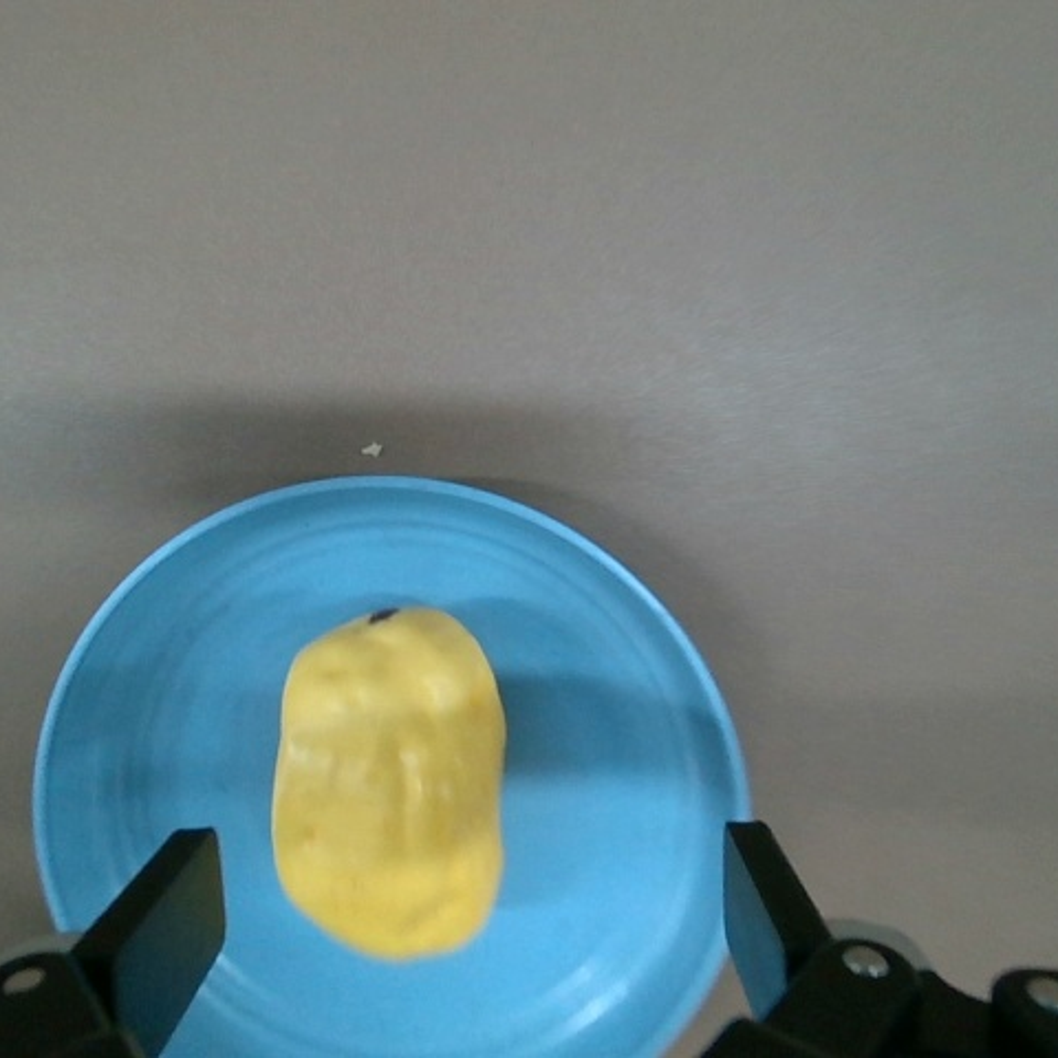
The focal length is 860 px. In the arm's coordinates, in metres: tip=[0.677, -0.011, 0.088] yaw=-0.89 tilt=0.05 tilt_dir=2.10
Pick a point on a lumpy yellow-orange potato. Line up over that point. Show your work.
Lumpy yellow-orange potato: pixel (384, 814)
Where the gripper would land: (495, 749)
Error right in the image ≈ -0.025 m
Error up in the image ≈ -0.010 m
Image right, in the arm's axes = (cos(yaw), sin(yaw)) = (cos(-0.89), sin(-0.89)) = (0.629, -0.777)
Image up, in the arm's axes = (-sin(yaw), cos(yaw)) = (0.777, 0.629)
Move = error right × image right + error up × image up = -0.025 × (0.629, -0.777) + (-0.010) × (0.777, 0.629) = (-0.023, 0.013) m
Goal = tip + move = (0.677, -0.011) + (-0.023, 0.013) = (0.654, 0.002) m
Distance to move = √((-0.023)² + 0.013²) = 0.026 m
Lined up already (within 0.02 m)? 0.026 ≥ 0.02, so no
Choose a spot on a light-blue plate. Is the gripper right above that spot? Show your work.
Light-blue plate: pixel (596, 957)
Where the gripper would land: (495, 749)
Error right in the image ≈ 0.026 m
Error up in the image ≈ -0.075 m
Image right, in the arm's axes = (cos(yaw), sin(yaw)) = (cos(-0.89), sin(-0.89)) = (0.629, -0.777)
Image up, in the arm's axes = (-sin(yaw), cos(yaw)) = (0.777, 0.629)
Move = error right × image right + error up × image up = 0.026 × (0.629, -0.777) + (-0.075) × (0.777, 0.629) = (-0.042, -0.067) m
Goal = tip + move = (0.677, -0.011) + (-0.042, -0.067) = (0.635, -0.078) m
Distance to move = √((-0.042)² + (-0.067)²) = 0.079 m
Lined up (within 0.02 m)? 0.079 ≥ 0.02, so no
